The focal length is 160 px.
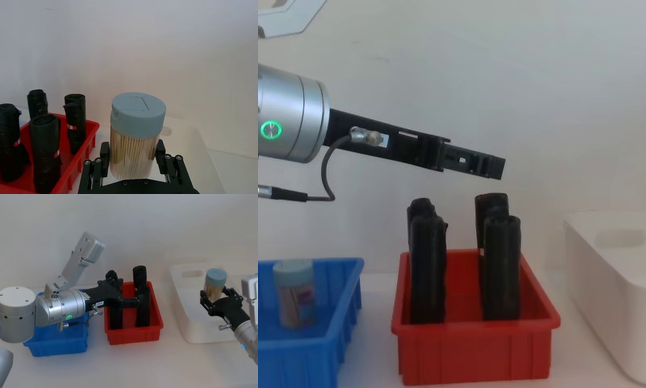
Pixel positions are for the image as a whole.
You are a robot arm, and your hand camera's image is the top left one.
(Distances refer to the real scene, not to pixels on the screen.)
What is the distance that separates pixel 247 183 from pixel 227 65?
1.002 ft

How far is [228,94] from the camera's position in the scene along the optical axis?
1.444 feet

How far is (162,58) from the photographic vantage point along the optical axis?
439mm

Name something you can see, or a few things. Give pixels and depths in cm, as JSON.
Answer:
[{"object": "cotton swab jar", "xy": [137, 138], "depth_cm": 11.9}]

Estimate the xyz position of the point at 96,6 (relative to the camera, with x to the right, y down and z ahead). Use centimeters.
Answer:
(-8.5, -24.2, 42.3)

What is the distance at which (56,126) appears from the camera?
27.5 centimetres

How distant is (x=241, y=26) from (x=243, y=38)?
0.101ft

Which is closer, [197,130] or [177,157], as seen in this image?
[177,157]

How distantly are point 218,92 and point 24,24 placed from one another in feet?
1.99

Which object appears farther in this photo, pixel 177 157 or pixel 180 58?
pixel 180 58

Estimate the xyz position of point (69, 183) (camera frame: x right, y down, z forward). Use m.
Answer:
(-0.117, 0.174, 0.316)

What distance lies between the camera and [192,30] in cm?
39.8

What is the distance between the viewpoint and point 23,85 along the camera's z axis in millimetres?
567

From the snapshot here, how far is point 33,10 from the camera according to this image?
0.46 meters

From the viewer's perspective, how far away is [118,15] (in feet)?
1.38

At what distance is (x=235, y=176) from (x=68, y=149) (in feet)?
1.48

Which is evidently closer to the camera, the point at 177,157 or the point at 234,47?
the point at 177,157

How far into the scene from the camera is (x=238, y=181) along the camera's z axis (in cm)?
40.4
